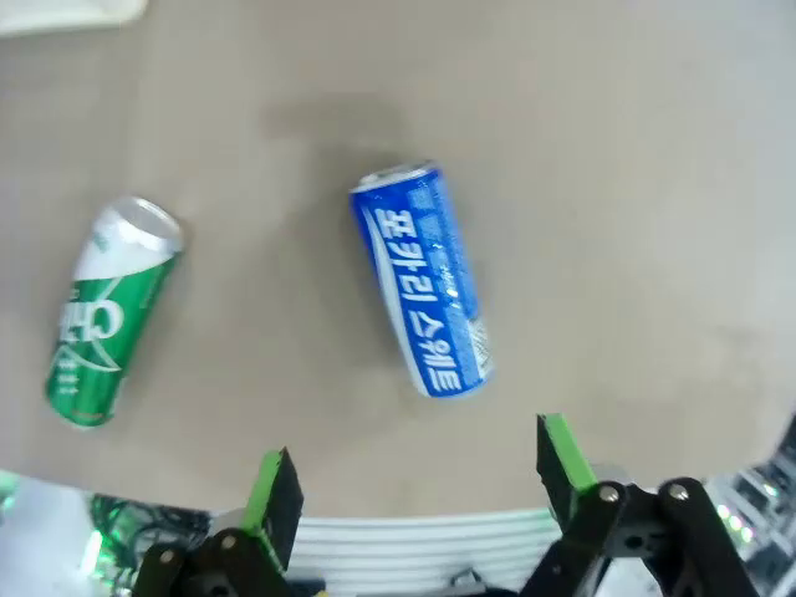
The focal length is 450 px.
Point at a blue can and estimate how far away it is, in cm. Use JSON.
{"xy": [402, 205], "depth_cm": 21.8}
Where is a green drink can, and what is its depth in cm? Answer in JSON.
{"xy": [133, 248], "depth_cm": 19.5}
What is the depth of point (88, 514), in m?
0.40
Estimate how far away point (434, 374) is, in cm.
25.6
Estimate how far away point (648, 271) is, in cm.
32.7
